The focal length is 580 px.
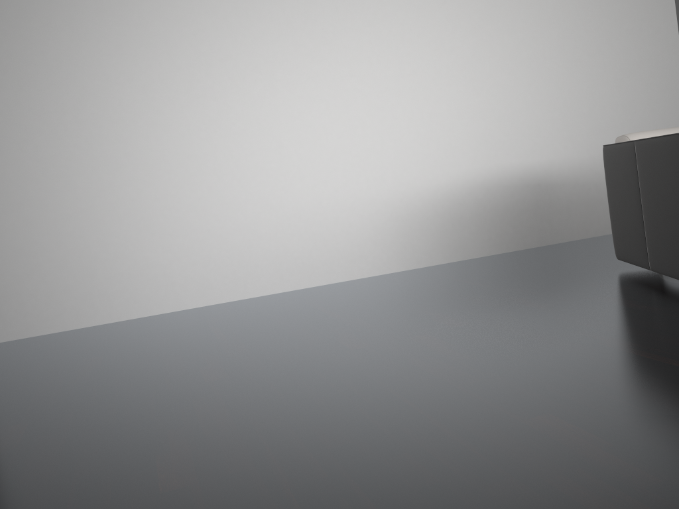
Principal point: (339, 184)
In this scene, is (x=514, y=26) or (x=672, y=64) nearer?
(x=514, y=26)

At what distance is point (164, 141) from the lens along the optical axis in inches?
134

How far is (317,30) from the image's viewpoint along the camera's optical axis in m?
3.74

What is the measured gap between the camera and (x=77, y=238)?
321 centimetres

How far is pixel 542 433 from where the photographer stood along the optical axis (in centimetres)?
131

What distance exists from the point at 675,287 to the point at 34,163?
3220 mm

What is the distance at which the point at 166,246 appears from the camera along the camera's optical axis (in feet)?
11.1

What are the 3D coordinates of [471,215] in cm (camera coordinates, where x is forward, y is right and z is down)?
(407, 92, 21)

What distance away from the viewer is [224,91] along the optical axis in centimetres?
352

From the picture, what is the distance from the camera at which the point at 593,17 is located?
4.51 m

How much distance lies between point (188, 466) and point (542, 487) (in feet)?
2.56

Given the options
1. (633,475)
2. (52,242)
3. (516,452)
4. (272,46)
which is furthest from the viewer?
(272,46)

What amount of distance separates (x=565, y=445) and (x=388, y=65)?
2.98 meters

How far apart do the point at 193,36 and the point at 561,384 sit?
9.14 feet

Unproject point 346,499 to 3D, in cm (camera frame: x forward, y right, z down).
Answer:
(113, 1, 61)

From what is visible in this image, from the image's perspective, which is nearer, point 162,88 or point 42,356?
point 42,356

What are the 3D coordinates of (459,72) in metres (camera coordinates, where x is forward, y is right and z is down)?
(4.09, 0.84, -0.78)

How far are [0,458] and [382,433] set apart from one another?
1.01 meters

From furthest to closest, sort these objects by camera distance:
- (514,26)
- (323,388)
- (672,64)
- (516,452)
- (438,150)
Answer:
(672,64) → (514,26) → (438,150) → (323,388) → (516,452)

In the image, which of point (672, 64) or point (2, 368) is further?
point (672, 64)

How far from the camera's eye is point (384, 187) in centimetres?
385

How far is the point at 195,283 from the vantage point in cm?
342

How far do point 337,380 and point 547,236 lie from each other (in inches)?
114
